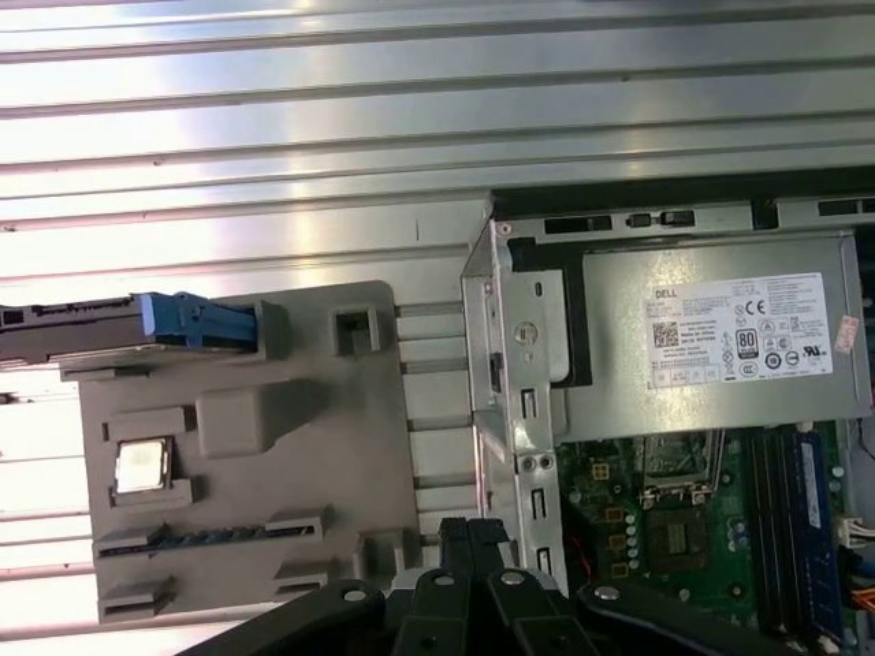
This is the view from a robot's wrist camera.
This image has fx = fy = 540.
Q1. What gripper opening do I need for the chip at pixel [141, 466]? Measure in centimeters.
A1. 3.5 centimeters

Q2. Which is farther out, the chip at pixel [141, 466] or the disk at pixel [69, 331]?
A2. the chip

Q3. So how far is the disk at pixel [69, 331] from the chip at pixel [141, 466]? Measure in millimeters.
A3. 166 millimeters

